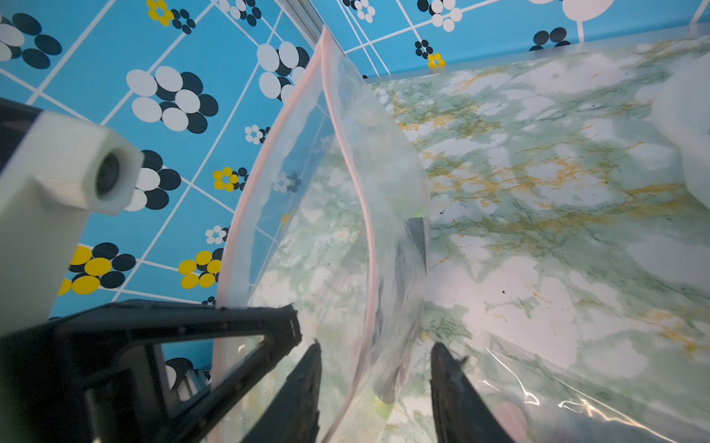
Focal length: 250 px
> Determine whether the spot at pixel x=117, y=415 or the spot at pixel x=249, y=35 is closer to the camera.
The spot at pixel x=117, y=415.
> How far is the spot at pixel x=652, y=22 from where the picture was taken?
12.1 in.
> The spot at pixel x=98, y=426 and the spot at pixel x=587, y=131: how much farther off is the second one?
8.2 in.
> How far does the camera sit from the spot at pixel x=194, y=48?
16.2 in.
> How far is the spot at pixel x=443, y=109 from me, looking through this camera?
16.9 in.
